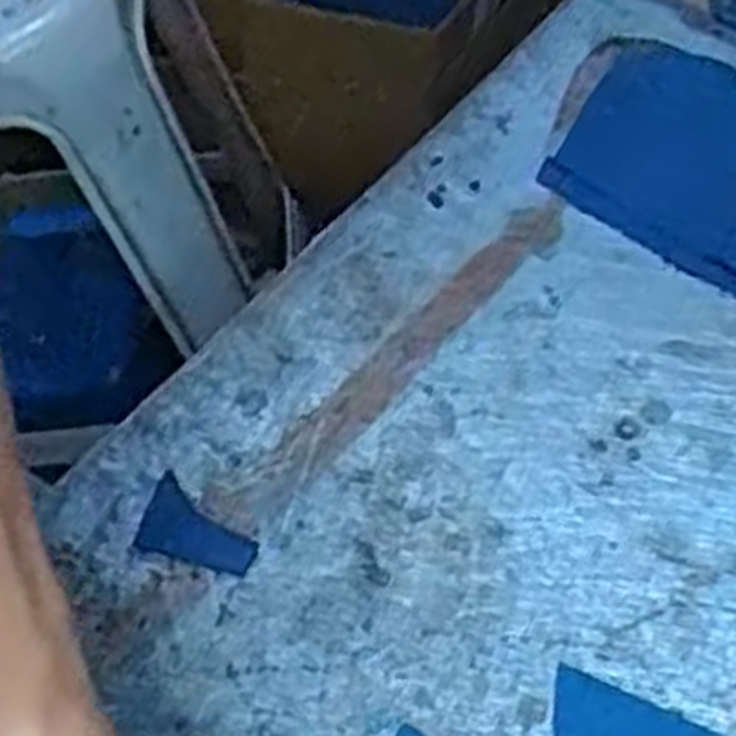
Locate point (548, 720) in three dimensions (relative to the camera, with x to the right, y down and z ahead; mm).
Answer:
(52, 102, 353)

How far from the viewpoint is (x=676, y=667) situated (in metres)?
0.357

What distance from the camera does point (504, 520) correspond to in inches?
15.13

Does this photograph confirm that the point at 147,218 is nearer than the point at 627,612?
No

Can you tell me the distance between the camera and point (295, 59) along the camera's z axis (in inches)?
51.04

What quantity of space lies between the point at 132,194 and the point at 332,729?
0.800 m

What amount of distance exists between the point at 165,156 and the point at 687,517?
2.519 ft

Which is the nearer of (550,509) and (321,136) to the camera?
(550,509)

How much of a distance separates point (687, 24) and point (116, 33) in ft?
2.101

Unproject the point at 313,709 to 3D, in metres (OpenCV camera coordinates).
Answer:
(-0.016, 0.099, 0.360)

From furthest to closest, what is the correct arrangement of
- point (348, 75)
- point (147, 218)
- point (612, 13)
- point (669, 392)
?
1. point (348, 75)
2. point (147, 218)
3. point (612, 13)
4. point (669, 392)

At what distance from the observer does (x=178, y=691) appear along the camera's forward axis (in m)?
0.364

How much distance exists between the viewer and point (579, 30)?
47.6 cm

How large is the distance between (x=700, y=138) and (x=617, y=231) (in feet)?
0.153

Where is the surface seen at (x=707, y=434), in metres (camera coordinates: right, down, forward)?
(0.109, 0.021, 0.394)

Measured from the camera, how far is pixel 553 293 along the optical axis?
42.3cm

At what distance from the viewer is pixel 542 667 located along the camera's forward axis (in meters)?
0.361

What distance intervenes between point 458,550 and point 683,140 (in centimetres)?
17.1

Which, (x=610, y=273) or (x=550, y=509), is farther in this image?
(x=610, y=273)

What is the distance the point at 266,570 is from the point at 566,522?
0.093m

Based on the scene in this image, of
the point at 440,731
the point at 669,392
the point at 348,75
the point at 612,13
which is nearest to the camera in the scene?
the point at 440,731

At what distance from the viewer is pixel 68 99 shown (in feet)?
3.482

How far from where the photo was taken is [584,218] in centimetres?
43.7
